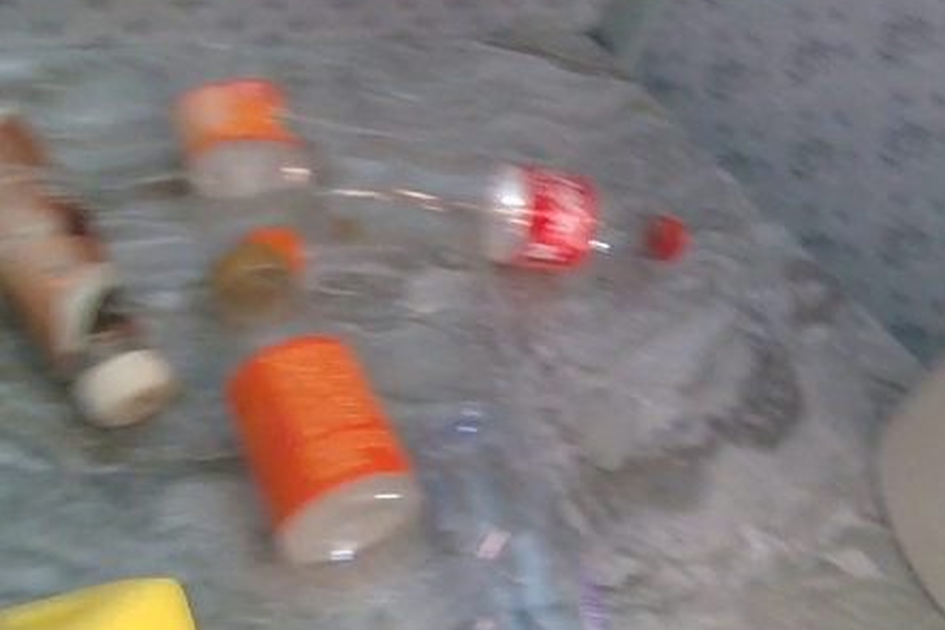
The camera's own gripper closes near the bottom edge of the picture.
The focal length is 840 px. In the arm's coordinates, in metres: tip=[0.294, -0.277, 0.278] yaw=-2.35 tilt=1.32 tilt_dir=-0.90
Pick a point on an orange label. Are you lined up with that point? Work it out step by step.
Orange label: pixel (315, 430)
Where the gripper would land, going straight down: below the image
Gap right in the image ≈ -0.033 m
Gap up in the image ≈ 0.167 m
Image right, in the arm's axes = (cos(yaw), sin(yaw)) = (cos(-2.35), sin(-2.35)) = (-0.703, -0.711)
Image up, in the arm's axes = (-sin(yaw), cos(yaw)) = (0.711, -0.703)
Move = gap right × image right + gap up × image up = -0.033 × (-0.703, -0.711) + 0.167 × (0.711, -0.703) = (0.142, -0.094) m
Target = tip + move = (0.294, -0.277) + (0.142, -0.094) = (0.436, -0.371) m
Distance to move = √(0.142² + (-0.094)²) = 0.170 m
Lined up (within 0.02 m)? 0.170 ≥ 0.02, so no
